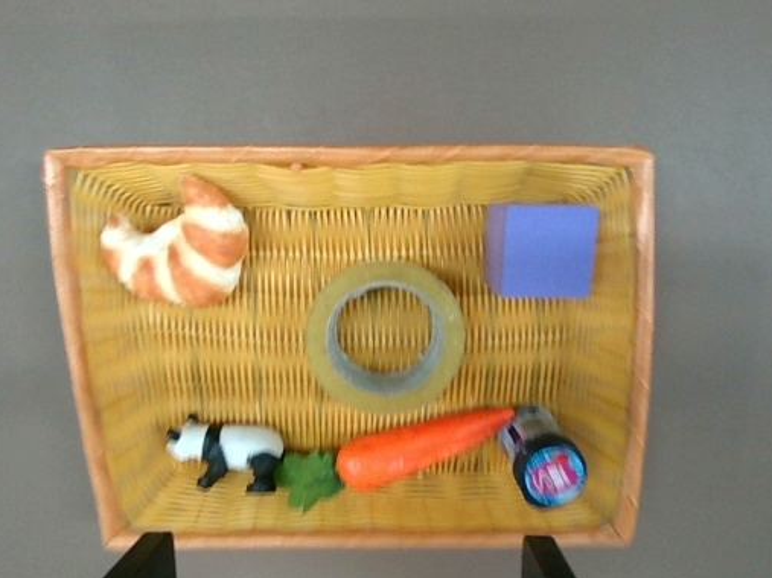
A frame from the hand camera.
<question>If the arm was aimed at the tape but stopped at the toy croissant, on which side of its target did it miss, right or left?</question>
<answer>Left</answer>
<question>In a horizontally flipped copy of this photo, which side of the toy croissant would the toy carrot be on: right or left?</question>
<answer>Left</answer>
<question>In a top-to-bottom list of what's in the photo, would the toy croissant be placed after the toy carrot?</question>
<answer>No</answer>
